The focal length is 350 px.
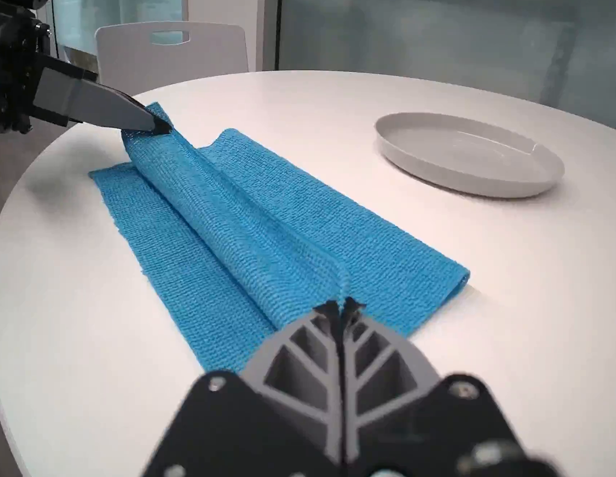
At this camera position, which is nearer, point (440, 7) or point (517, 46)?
point (517, 46)

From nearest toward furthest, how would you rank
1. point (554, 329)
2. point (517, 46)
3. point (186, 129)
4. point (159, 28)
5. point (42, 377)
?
point (42, 377)
point (554, 329)
point (186, 129)
point (517, 46)
point (159, 28)

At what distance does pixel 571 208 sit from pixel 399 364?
272mm

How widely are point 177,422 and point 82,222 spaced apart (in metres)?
0.180

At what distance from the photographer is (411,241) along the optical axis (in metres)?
0.180

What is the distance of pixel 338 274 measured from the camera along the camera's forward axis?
14.7cm

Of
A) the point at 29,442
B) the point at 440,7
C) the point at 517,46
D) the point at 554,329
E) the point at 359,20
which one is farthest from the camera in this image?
the point at 359,20

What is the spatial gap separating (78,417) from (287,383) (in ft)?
0.259

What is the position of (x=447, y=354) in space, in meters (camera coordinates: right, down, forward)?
(0.058, 0.050, 0.143)

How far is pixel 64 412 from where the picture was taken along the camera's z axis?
0.112 m

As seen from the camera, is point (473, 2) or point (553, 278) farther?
point (473, 2)

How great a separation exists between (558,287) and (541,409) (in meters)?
0.088

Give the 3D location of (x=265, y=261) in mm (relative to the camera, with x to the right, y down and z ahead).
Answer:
(-19, 10, 154)

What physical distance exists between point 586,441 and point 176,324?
168 mm

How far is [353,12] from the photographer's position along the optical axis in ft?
3.255

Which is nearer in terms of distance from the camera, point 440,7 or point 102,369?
point 102,369

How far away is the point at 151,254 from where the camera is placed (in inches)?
7.23

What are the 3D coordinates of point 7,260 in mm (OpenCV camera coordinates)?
(-158, 13, 170)

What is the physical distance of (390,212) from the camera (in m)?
0.239

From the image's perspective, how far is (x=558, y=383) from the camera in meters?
0.131

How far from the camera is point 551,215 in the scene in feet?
0.823

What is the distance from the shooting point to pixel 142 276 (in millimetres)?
172

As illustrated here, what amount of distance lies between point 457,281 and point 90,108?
24.1 centimetres
